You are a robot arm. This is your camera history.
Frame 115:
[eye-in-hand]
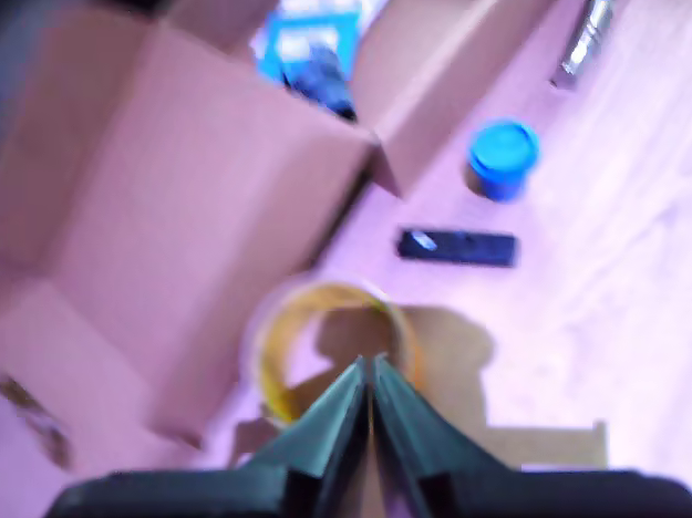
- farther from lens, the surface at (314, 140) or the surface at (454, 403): the surface at (454, 403)
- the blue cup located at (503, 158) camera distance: 26.5 cm
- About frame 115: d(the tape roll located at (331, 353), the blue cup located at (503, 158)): 14.7 cm
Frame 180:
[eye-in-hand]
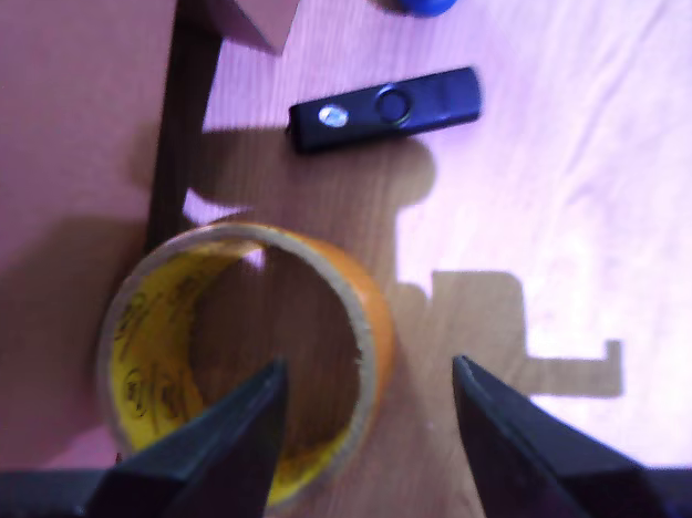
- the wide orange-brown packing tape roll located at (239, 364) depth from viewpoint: 19.9 cm
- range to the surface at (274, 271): 19.7 cm
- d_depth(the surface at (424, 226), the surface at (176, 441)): 9.6 cm
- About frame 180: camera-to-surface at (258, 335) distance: 19.7 cm
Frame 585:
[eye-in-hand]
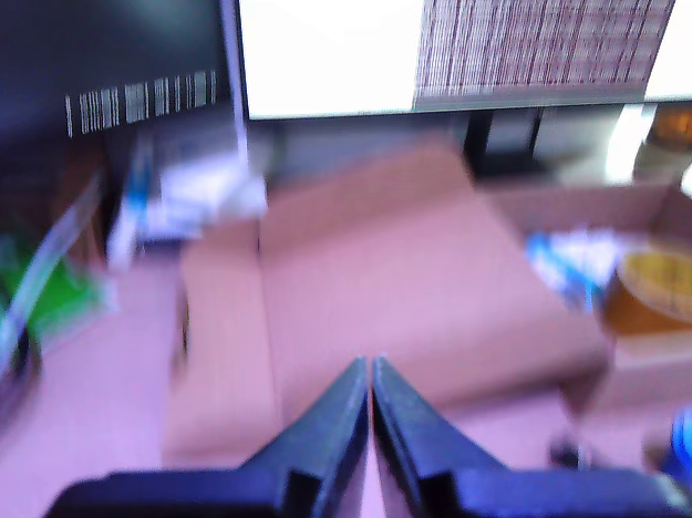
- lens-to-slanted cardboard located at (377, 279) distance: 38.5 cm
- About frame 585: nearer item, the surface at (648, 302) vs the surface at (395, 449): the surface at (395, 449)
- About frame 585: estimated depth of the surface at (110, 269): 42.6 cm
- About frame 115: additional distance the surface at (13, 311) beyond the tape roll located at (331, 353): 7.2 cm
